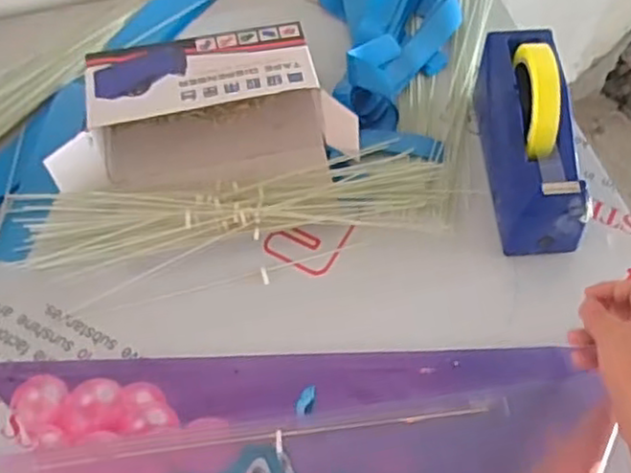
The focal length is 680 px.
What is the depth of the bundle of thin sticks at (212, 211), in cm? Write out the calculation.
Edges: (31, 236), (448, 186)
Real span: about 39.8 cm
Span in the image = sqrt((448 - 31)^2 + (236 - 186)^2) = 420 px
Distance from the camera = focal length * real span / span in the image = 680 * 39.8 / 420 = 64.4 cm
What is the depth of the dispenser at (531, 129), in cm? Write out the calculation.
Edges: (508, 30), (549, 254)
Real span: about 21.3 cm
Span in the image = sqrt((549 - 508)^2 + (254 - 30)^2) = 228 px
Distance from the camera = focal length * real span / span in the image = 680 * 21.3 / 228 = 63.5 cm
